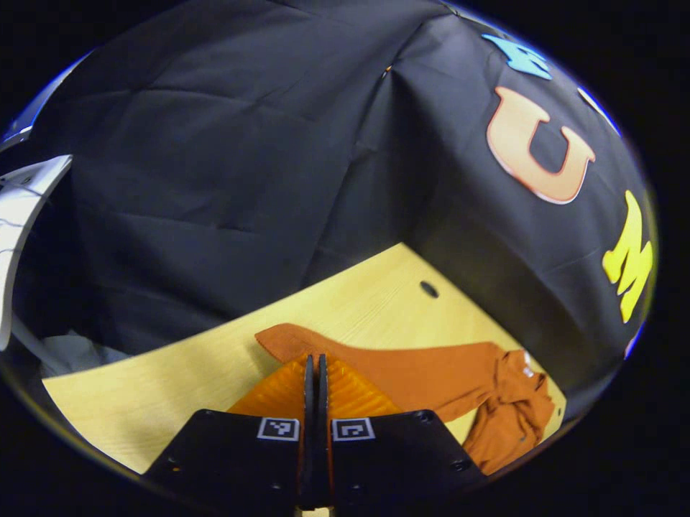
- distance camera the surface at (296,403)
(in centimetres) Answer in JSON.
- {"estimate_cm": 8.1}
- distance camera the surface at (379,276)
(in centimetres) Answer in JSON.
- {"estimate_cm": 40.5}
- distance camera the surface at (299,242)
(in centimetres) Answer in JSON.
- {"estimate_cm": 59.2}
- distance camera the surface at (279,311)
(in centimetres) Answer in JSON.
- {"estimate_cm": 24.8}
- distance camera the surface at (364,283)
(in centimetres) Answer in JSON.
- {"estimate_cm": 36.4}
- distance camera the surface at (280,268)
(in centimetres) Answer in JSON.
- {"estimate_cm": 61.6}
